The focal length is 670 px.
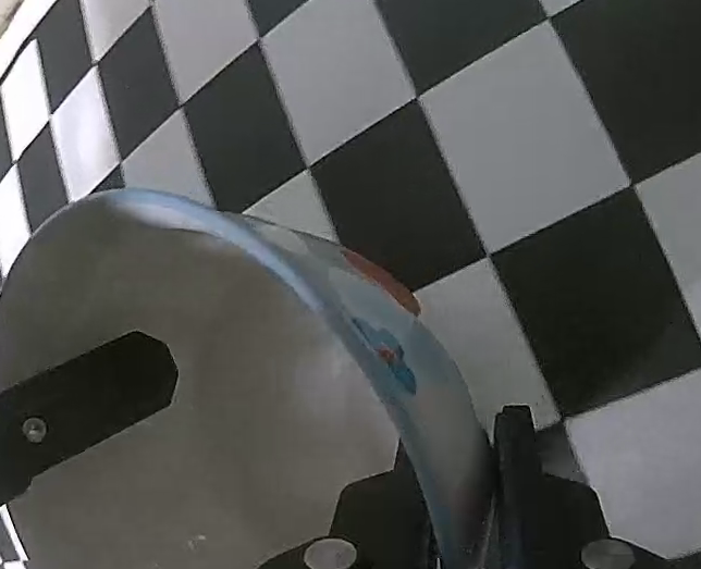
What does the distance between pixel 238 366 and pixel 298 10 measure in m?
0.10

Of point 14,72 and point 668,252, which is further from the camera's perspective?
point 14,72

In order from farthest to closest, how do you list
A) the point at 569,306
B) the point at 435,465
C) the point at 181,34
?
the point at 181,34, the point at 569,306, the point at 435,465

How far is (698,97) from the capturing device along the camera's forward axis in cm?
12.8

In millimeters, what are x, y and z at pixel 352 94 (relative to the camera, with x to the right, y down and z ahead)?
(0, -51, 178)

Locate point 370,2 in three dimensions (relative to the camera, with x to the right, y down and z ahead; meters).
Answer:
(0.004, -0.076, 0.172)

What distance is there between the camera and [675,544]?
14.2 cm

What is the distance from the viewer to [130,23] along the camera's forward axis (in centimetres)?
22.9

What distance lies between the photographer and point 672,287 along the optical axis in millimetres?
137

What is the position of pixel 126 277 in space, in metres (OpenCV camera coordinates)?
(-0.055, -0.001, 0.159)

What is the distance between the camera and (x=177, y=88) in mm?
217

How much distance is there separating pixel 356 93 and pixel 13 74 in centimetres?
20.2

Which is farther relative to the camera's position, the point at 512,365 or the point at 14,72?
the point at 14,72

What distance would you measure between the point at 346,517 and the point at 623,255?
0.293 ft

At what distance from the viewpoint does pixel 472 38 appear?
157 millimetres

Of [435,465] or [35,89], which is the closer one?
[435,465]

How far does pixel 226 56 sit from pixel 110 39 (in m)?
0.07

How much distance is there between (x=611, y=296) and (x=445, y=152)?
5.4 centimetres

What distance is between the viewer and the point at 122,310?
0.541 ft

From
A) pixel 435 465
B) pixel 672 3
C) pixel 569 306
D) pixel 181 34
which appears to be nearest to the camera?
pixel 435 465

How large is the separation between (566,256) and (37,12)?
257 millimetres

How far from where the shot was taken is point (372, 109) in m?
0.17

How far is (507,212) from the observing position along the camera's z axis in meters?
0.16
